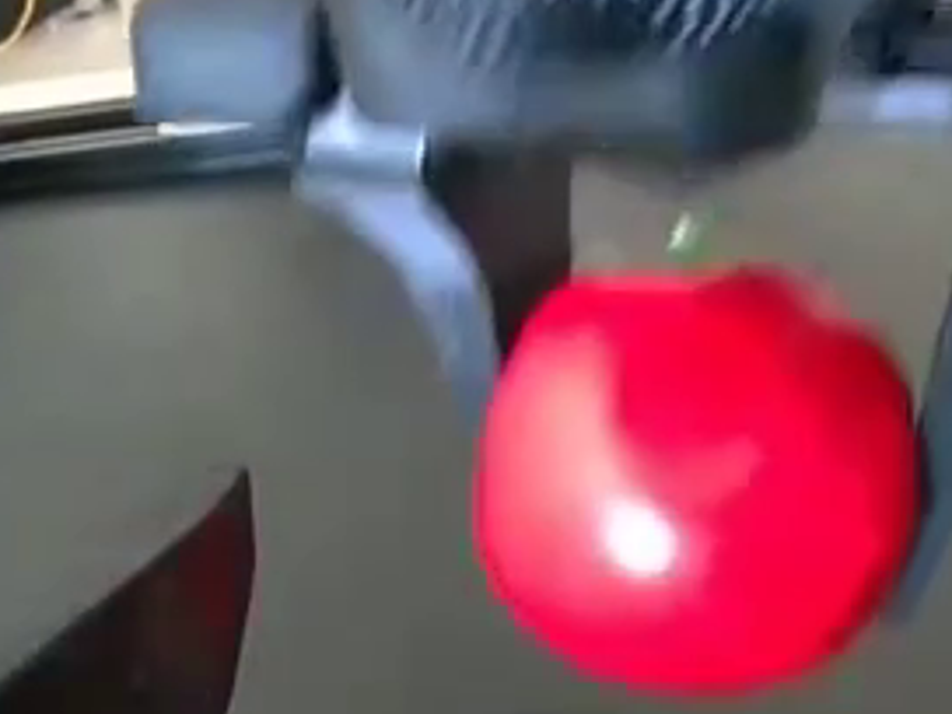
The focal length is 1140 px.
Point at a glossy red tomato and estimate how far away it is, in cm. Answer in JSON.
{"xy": [698, 467], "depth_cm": 14.9}
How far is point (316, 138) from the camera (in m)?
0.169
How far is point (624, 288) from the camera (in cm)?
16.9
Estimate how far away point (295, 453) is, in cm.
33.4
